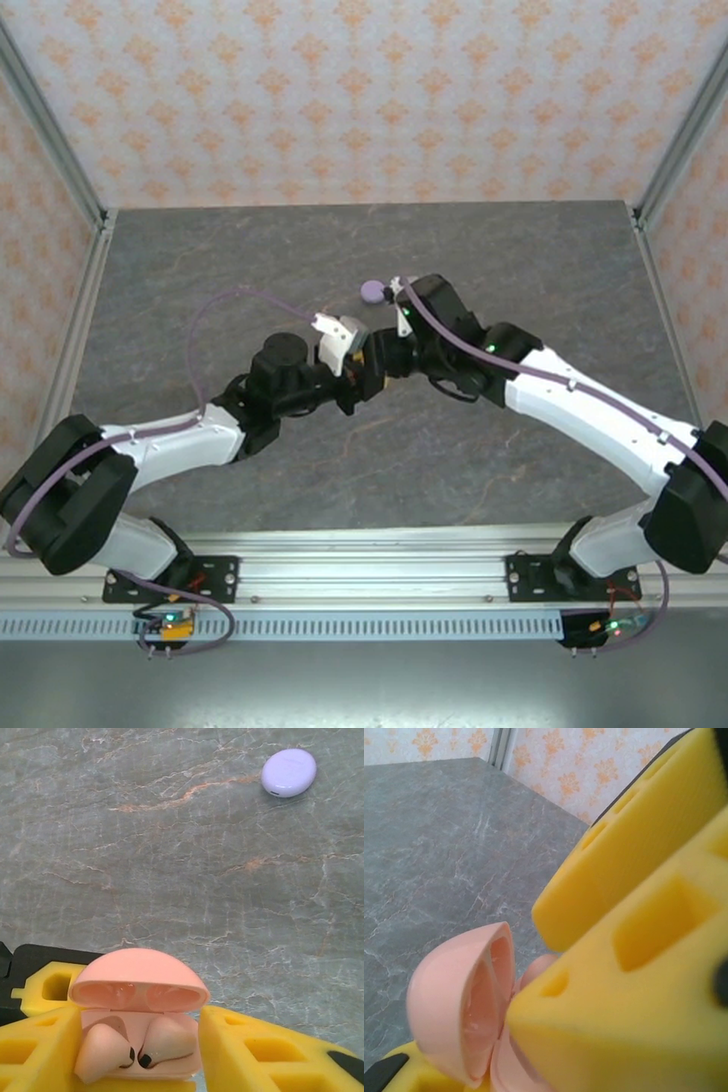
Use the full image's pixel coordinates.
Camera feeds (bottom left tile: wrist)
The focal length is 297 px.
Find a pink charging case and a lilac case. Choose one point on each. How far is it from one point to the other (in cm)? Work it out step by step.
Pink charging case: at (139, 990), depth: about 10.0 cm
Lilac case: at (288, 772), depth: about 28.6 cm
Offset in the image plane: about 21.6 cm
Depth offset = 28.6 - 10.0 = 18.6 cm
Total distance = sqrt(offset in the image plane^2 + depth offset^2) = sqrt(21.6^2 + 18.6^2) = 28.5 cm
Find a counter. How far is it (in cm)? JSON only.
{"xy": [120, 842], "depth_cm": 35.1}
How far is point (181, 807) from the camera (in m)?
0.337
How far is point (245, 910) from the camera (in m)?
0.283
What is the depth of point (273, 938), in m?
0.268
